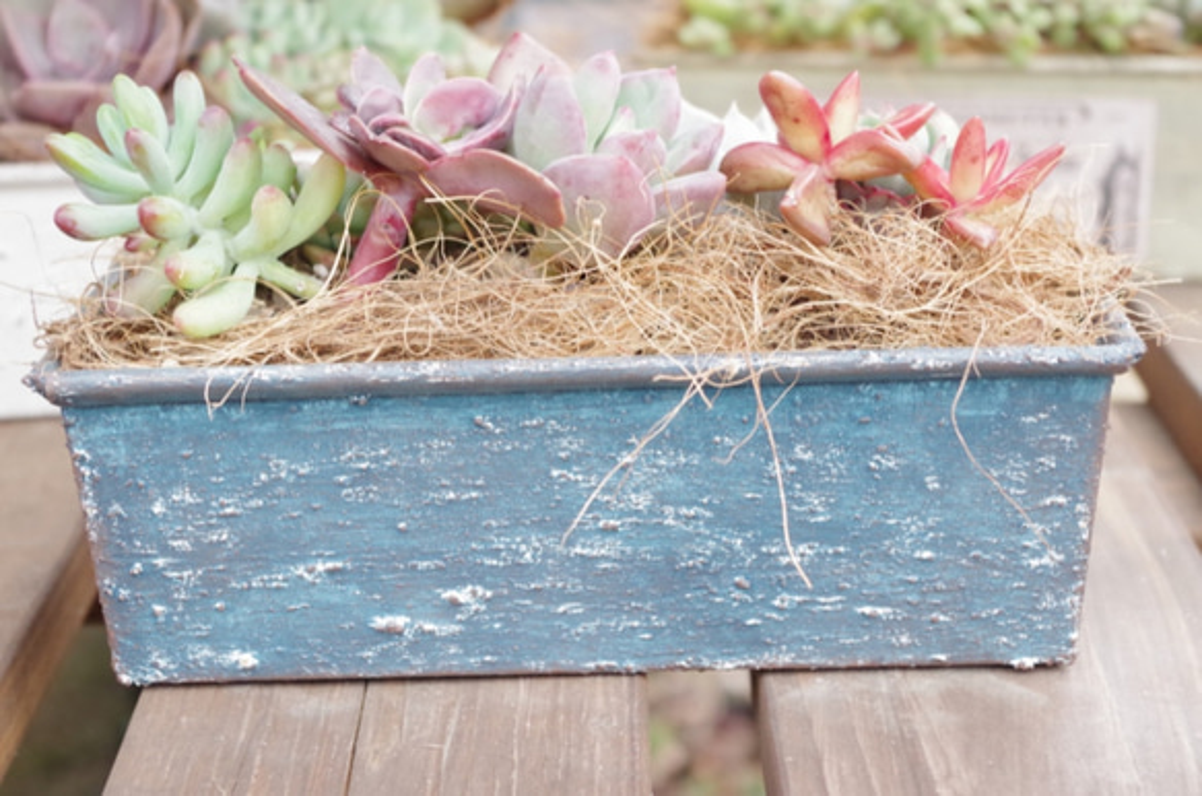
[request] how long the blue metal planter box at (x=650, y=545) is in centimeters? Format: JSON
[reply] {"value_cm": 20.0}
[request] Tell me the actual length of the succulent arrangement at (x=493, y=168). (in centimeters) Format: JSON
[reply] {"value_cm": 20.1}
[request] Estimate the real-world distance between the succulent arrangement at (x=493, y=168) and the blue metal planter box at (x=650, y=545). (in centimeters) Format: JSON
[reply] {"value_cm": 8.1}
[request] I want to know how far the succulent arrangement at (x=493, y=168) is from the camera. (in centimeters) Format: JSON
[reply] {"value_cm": 37.3}
